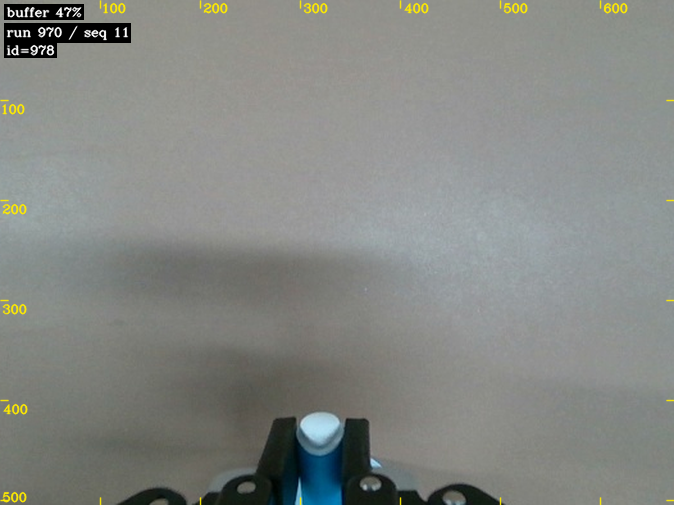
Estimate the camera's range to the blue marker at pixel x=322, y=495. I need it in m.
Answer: Approx. 0.146 m.
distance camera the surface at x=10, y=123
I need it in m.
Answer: Approx. 0.304 m.
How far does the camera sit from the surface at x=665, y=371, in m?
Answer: Approx. 0.280 m.
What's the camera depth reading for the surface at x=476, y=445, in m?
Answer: Approx. 0.285 m.
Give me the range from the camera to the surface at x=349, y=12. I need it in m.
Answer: Approx. 0.293 m.
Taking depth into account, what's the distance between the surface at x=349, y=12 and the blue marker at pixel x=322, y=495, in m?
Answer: Approx. 0.259 m.
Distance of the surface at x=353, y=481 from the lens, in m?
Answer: Approx. 0.117 m.
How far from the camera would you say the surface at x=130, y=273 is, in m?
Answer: Approx. 0.298 m.
